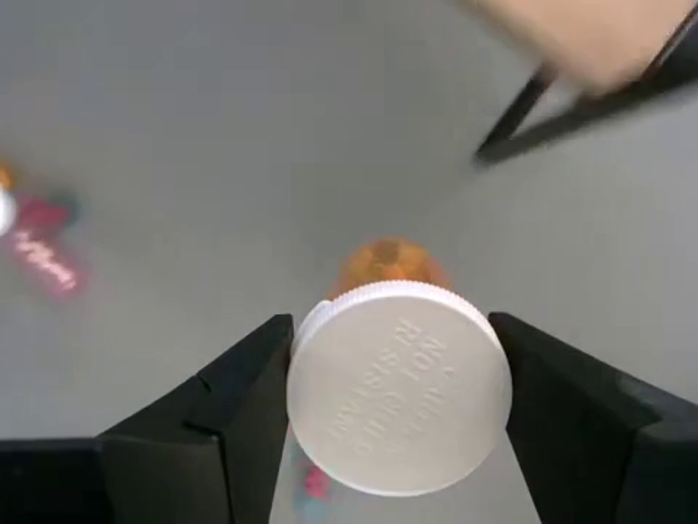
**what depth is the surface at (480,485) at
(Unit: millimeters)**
It's 292 mm away.

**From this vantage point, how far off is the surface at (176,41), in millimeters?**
Looks like 277 mm.

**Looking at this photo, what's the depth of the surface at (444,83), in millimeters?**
I'd say 273 mm.

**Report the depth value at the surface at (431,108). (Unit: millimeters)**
The camera is 275 mm from the surface at (431,108).

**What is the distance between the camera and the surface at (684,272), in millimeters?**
Maybe 277 mm.

